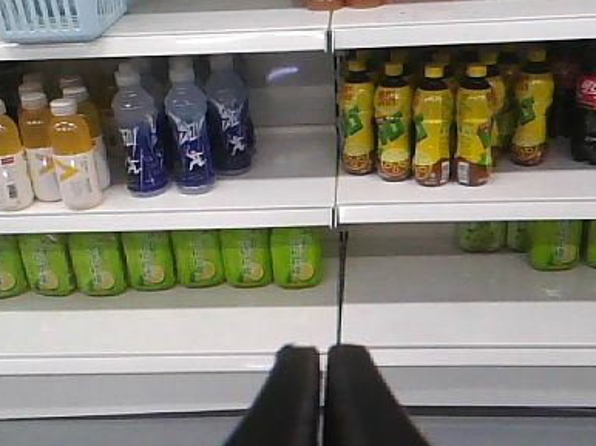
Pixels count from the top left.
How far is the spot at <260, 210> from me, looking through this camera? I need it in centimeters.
128.9 cm.
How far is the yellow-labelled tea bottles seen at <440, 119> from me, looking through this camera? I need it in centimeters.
125.0 cm.
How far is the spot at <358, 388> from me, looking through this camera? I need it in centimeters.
10.0 cm.
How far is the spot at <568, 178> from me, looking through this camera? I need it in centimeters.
130.0 cm.
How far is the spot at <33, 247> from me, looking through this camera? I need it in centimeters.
149.8 cm.
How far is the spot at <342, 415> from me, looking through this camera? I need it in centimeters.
9.5 cm.
